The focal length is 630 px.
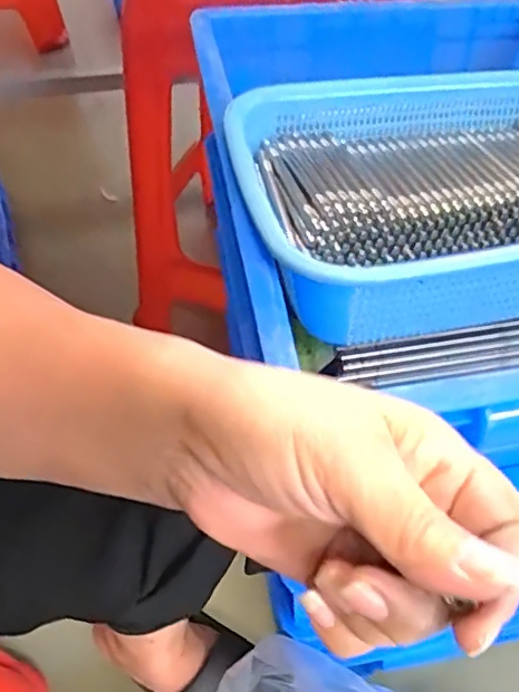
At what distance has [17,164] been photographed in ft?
5.505

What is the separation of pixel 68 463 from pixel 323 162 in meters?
0.266

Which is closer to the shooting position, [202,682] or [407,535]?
[407,535]

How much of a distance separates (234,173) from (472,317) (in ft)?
0.531

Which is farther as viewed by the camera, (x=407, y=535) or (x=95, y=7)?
(x=95, y=7)

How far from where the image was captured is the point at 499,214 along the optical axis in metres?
0.418

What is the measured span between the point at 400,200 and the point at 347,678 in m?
0.325

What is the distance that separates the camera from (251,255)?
1.119ft

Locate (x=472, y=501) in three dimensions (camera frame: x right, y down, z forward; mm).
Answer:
(69, 50, 190)

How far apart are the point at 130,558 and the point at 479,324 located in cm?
24.4

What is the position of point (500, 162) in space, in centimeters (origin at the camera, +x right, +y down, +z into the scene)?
(17.5, -13.1, 44.6)

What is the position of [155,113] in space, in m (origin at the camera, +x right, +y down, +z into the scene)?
(-0.112, -0.260, 0.760)

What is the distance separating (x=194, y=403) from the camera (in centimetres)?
20.5

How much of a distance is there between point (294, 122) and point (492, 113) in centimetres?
15.6

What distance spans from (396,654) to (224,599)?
0.716ft

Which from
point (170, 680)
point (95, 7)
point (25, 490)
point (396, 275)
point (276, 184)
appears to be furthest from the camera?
point (95, 7)

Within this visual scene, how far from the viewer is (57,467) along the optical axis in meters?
0.260

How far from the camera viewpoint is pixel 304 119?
44.2 centimetres

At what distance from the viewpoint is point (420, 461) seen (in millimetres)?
194

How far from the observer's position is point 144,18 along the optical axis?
69.2cm

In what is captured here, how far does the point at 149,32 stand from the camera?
698 mm

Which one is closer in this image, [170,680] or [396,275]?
[396,275]

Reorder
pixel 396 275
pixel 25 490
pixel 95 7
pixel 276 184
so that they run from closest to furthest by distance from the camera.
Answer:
pixel 396 275
pixel 25 490
pixel 276 184
pixel 95 7
